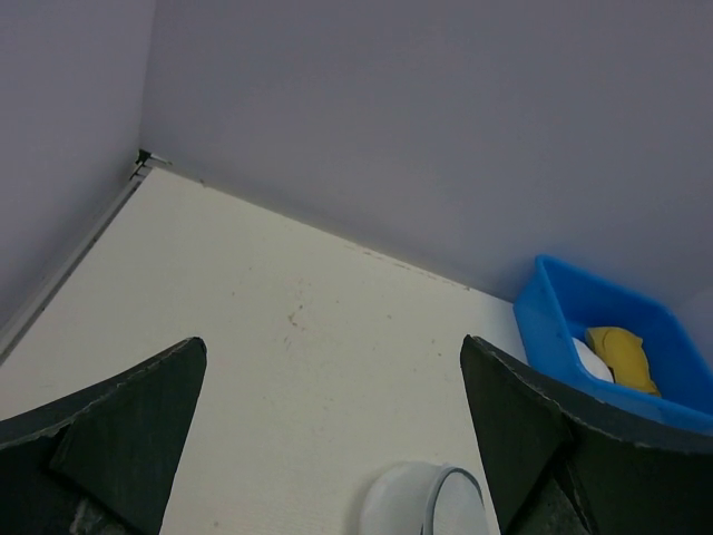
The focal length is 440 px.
point [167, 371] depth estimate (millimetres) = 116
depth to point [601, 435] (millimetres) = 70
farther from viewpoint point [563, 274] vs point [417, 157] = point [563, 274]
